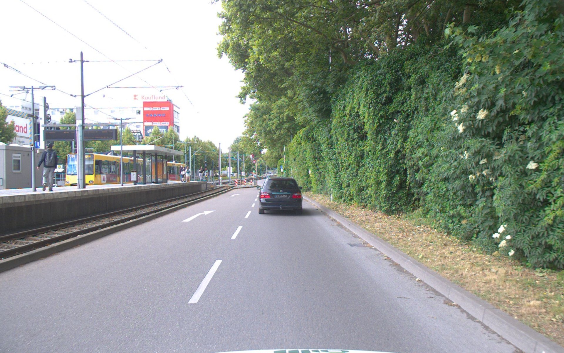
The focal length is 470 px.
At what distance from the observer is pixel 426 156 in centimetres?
1023

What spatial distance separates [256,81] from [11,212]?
67.3ft

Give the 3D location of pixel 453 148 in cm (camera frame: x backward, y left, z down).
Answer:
(-863, -304, -42)

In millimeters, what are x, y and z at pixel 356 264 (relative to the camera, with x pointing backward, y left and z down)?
(-8449, -1239, 1541)

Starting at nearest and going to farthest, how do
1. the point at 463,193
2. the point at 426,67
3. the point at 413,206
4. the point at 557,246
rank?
the point at 557,246 < the point at 463,193 < the point at 426,67 < the point at 413,206

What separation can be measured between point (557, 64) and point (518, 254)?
116 inches

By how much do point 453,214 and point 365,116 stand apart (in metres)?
6.38

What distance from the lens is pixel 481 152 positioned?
24.0ft

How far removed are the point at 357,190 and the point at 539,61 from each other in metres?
12.2

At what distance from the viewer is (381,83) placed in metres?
14.8

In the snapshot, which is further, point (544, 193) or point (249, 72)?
point (249, 72)

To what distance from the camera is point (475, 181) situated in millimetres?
7979

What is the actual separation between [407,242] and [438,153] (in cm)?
188

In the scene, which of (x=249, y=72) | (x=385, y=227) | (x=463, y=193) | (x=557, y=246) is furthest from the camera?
(x=249, y=72)

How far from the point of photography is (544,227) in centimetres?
648

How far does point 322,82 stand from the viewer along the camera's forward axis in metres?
20.7

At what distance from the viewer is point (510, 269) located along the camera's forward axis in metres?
6.95

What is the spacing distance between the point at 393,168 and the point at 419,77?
9.39ft

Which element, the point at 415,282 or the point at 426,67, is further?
the point at 426,67

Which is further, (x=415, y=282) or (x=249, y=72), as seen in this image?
(x=249, y=72)

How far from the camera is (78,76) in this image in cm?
2418

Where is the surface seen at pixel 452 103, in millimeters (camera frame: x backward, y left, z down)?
(-9154, -3202, -1284)

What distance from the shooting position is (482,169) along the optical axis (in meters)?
7.54
